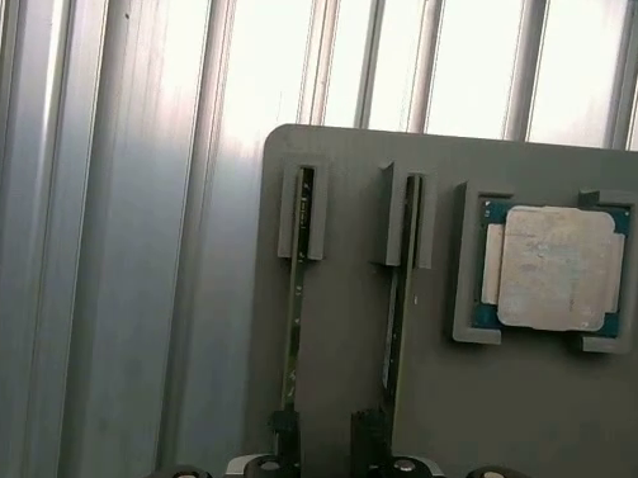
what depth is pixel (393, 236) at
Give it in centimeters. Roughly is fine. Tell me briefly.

The z-distance from the camera to pixel (393, 236) is 17 centimeters.

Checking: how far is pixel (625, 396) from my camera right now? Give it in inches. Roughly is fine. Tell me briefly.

Pixel (625, 396) lies at roughly 8 inches from the camera.

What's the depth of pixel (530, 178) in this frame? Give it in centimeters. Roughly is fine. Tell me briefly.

The distance between the lens and pixel (530, 178) is 19 centimeters.

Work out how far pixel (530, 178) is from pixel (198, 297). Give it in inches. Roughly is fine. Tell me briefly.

The vector from pixel (530, 178) to pixel (198, 297) has a length of 5 inches.

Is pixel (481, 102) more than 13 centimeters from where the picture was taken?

Yes

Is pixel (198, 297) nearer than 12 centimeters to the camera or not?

No

